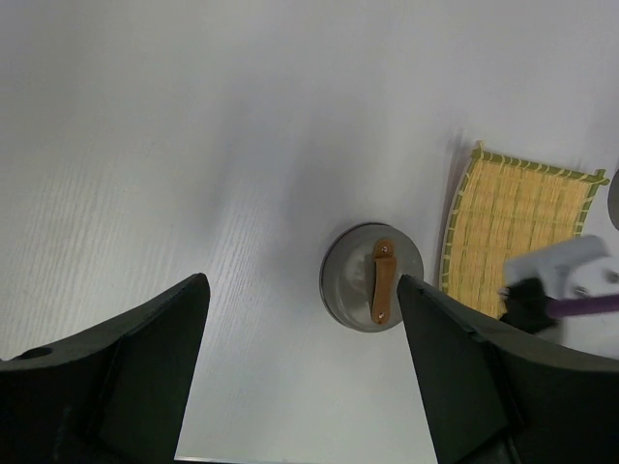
Would you say point <369, 174> lies more than 6 inches from where the camera is? Return JSON.
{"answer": true}
Between point <332, 132> and point <393, 23>, how far is it in inches? Return JSON.
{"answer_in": 5}
Determine whether point <393, 23> is positioned farther from the camera than point <391, 410>. Return JSON.
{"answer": false}
For this image, determine the depth of point <345, 43>. (in inches) Return JSON.
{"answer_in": 14}
How far back from the lens is point <332, 132> in inches? Return JSON.
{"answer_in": 14}
How far off is point <242, 299> from whoever took this picture in inches? Return JSON.
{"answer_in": 13}
What depth would a depth sensor at the camera report for point <162, 116> in inches? Return JSON.
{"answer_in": 12}
